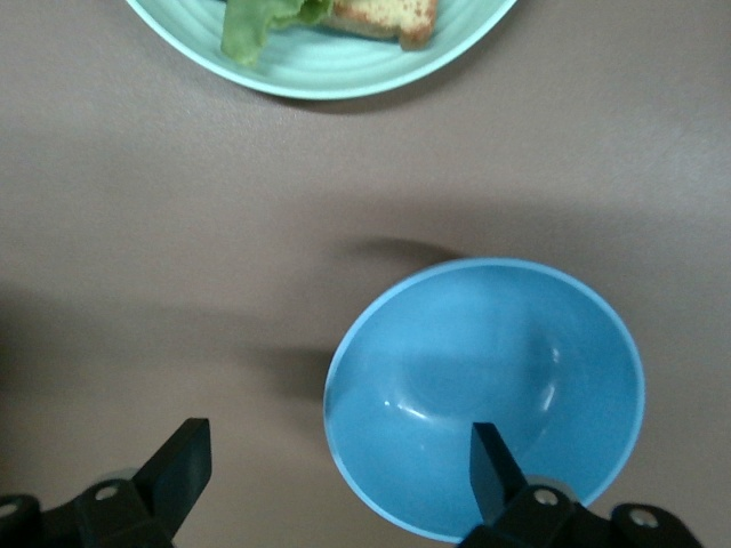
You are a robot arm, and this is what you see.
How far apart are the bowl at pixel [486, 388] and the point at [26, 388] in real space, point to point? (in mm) About 259 millimetres.
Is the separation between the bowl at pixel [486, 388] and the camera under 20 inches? Yep.
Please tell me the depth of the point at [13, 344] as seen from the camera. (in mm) About 243 millimetres.
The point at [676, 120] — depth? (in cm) About 20.9 centimetres.
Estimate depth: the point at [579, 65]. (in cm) About 20.4 centimetres.
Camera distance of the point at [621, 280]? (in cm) About 22.9 centimetres.
